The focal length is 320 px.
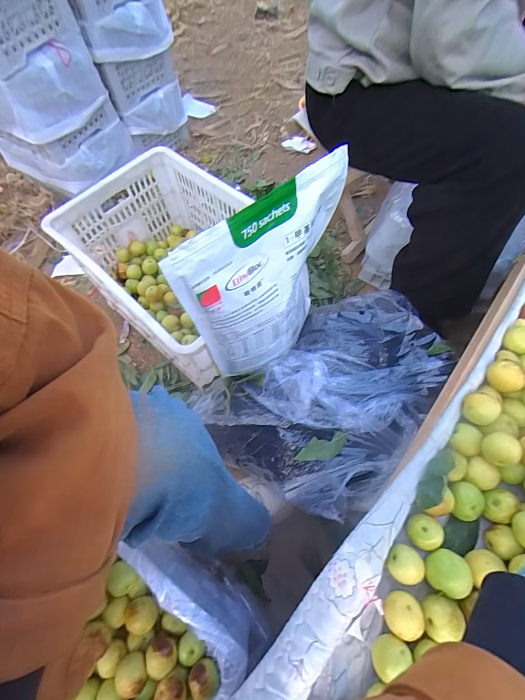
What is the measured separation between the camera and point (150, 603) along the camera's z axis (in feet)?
1.439

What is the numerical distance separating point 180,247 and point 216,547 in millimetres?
433

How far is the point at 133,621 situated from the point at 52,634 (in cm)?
28.9

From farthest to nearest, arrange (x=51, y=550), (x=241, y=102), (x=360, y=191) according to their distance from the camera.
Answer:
(x=241, y=102) → (x=360, y=191) → (x=51, y=550)

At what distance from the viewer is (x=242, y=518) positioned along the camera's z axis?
44.8 cm

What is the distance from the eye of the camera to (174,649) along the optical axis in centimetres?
40.9

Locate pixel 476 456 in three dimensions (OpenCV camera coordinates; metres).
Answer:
(0.250, 0.124, 0.373)

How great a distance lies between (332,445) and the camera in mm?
522

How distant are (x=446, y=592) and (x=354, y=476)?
198 millimetres

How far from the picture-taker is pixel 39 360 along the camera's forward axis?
0.201 m

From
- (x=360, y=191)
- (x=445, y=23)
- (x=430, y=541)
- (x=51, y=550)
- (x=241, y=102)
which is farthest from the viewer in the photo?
(x=241, y=102)

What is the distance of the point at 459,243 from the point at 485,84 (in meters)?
0.227

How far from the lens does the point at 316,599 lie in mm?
317

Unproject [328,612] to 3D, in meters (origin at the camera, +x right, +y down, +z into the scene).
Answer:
(0.064, 0.254, 0.308)

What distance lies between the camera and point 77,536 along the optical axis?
21.2 centimetres

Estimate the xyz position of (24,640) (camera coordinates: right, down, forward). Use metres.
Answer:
(-0.144, 0.175, 0.193)

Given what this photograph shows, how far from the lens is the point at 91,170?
3.592 ft

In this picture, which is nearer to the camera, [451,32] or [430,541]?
[430,541]

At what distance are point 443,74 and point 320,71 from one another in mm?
233

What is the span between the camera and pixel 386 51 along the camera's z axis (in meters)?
0.548

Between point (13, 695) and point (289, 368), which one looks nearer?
point (13, 695)

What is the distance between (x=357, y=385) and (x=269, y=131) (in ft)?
4.058

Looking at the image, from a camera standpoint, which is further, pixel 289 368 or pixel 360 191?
pixel 360 191
